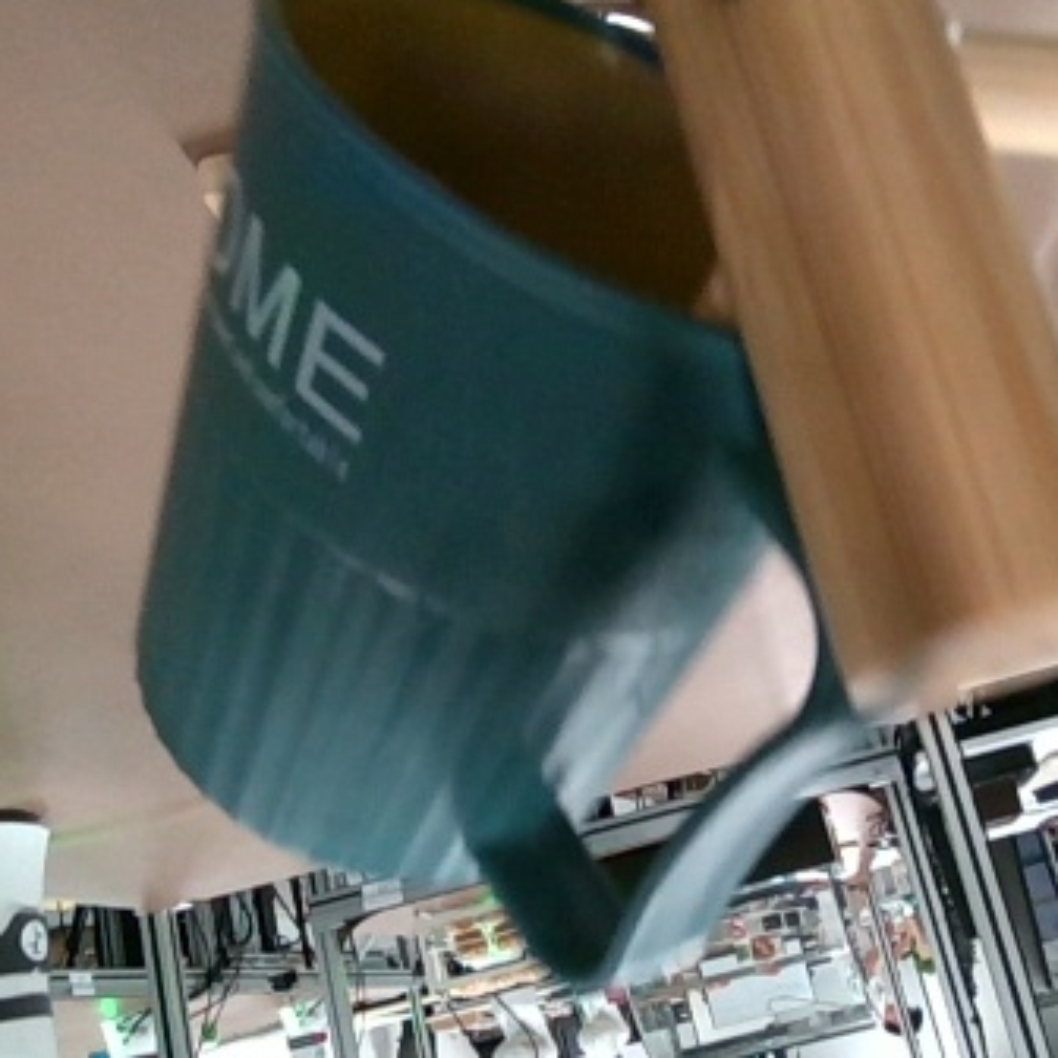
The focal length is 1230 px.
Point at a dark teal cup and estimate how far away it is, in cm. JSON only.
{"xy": [470, 511], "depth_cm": 12.6}
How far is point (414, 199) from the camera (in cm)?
11.0
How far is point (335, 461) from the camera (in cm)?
12.7
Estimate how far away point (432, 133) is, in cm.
14.6
